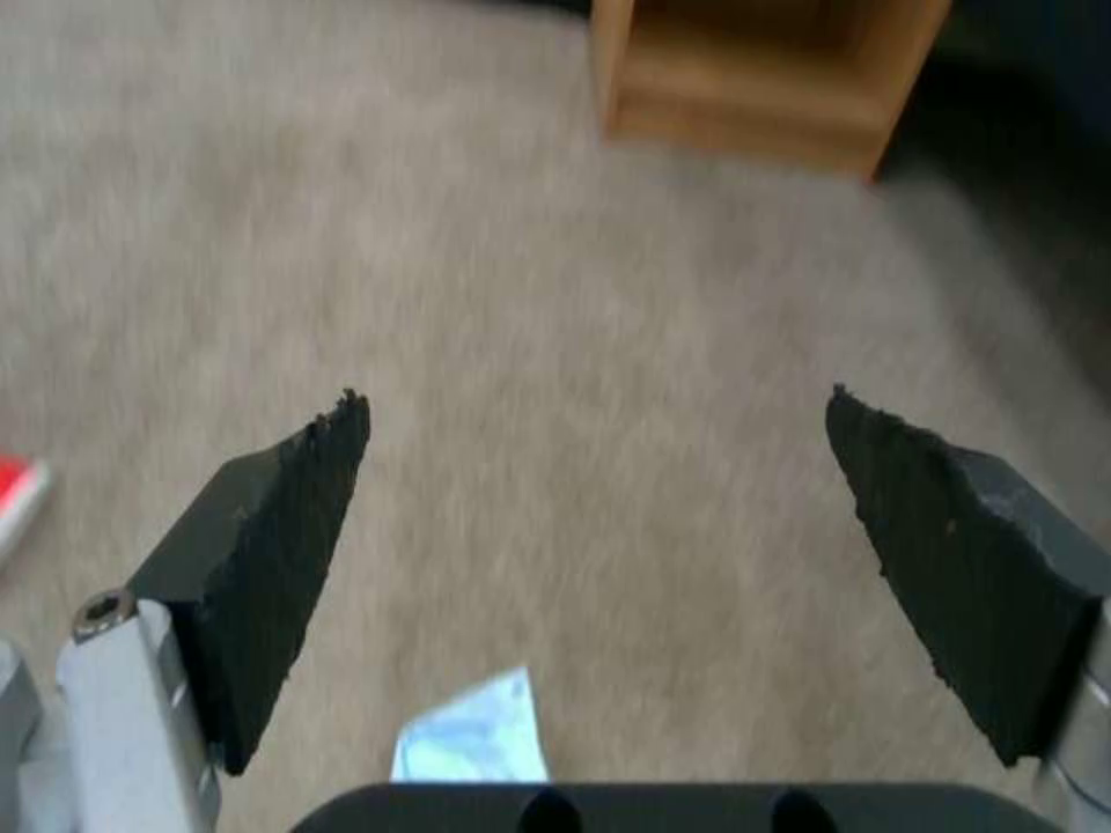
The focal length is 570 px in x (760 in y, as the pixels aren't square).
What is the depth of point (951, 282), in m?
0.710
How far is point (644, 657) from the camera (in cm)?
40.2
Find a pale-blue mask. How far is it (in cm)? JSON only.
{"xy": [475, 734], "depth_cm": 35.4}
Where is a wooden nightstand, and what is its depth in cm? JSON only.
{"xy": [752, 71], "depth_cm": 78.5}
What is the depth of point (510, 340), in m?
0.552
